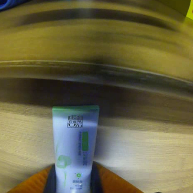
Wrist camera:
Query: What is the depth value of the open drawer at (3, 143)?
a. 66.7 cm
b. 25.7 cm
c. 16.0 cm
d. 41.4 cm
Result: c
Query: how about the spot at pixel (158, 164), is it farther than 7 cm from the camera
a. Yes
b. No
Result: a
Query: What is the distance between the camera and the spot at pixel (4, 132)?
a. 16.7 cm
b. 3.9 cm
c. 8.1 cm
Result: a
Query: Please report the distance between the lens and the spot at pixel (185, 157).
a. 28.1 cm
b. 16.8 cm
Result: b
